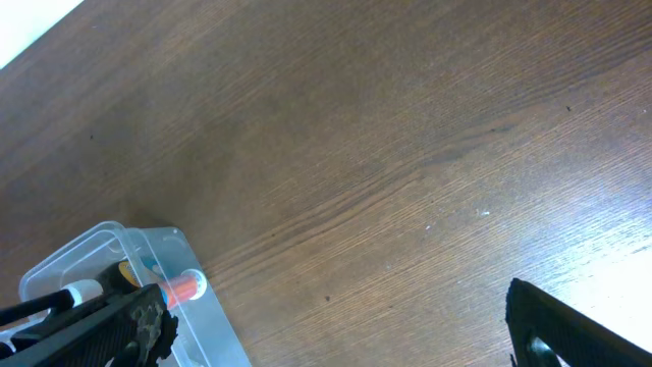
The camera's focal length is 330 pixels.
Input: Given the gripper's current pointing direction, how far ahead of the fingertips is the container at column 207, row 346?
Output: around 0.156 meters
Input: Looking at the image, is the container at column 207, row 346 situated on the gripper's left or right?
Output: left
